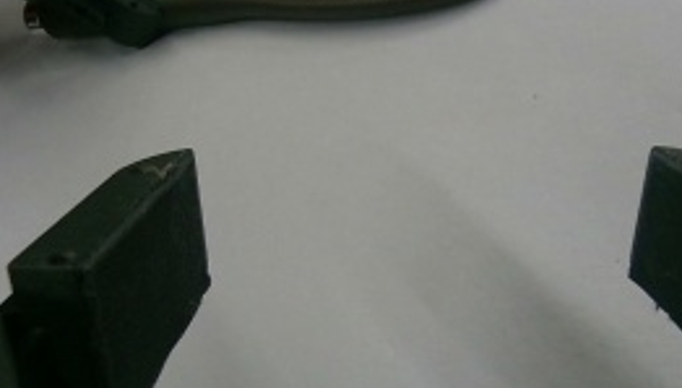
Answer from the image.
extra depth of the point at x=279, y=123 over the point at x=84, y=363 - 13cm
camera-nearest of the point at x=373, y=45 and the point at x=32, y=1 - The point at x=373, y=45
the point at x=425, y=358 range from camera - 14cm
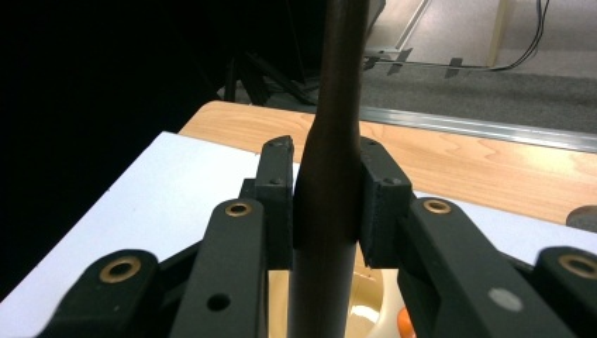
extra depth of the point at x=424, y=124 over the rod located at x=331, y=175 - 115cm
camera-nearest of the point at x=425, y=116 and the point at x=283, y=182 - The point at x=283, y=182
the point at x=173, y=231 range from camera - 36cm
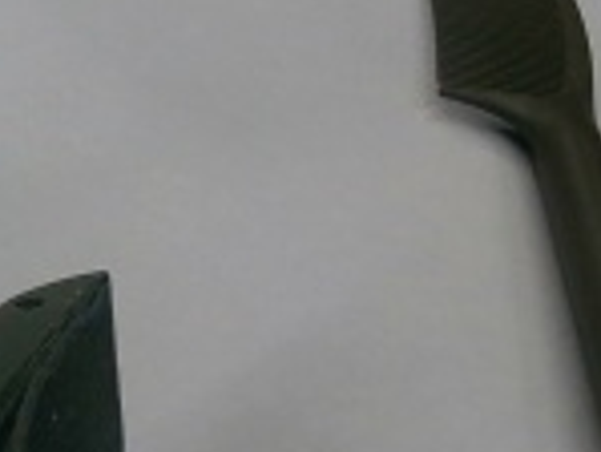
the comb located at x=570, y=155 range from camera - 23cm
